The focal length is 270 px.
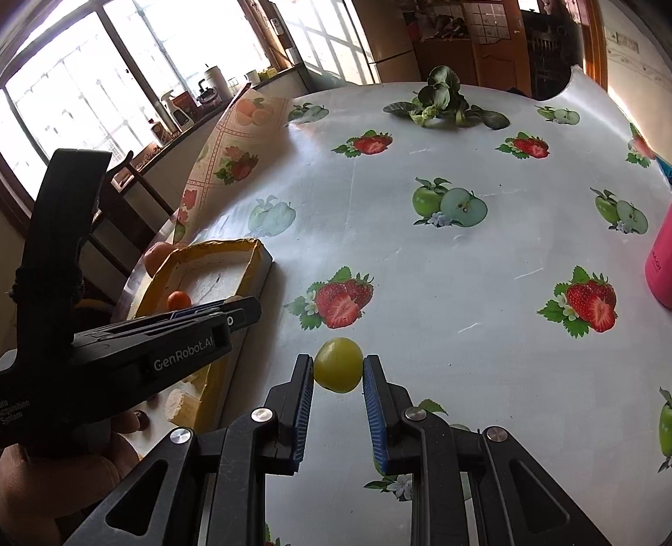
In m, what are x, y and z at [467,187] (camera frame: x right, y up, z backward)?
(0.164, 0.109, -0.304)

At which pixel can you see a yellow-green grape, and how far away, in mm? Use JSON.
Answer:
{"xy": [339, 364], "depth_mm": 115}

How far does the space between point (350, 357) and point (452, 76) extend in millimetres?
496

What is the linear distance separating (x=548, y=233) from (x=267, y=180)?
0.42m

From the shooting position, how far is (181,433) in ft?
0.20

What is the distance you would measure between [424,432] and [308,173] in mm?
407

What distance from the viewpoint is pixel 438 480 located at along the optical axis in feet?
0.15

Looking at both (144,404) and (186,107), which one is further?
(186,107)

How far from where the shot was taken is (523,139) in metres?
0.32

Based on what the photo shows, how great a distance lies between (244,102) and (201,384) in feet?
1.77

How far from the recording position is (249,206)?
437 millimetres

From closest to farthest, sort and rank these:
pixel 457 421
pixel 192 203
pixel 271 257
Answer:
1. pixel 457 421
2. pixel 271 257
3. pixel 192 203

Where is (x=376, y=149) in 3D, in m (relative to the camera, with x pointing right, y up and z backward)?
(0.062, 0.191, -0.387)

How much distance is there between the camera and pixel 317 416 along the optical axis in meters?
0.20

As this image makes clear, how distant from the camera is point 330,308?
0.28 meters

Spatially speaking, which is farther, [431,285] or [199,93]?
[199,93]

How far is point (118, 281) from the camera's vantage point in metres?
1.01

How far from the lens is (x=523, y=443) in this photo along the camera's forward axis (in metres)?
0.13
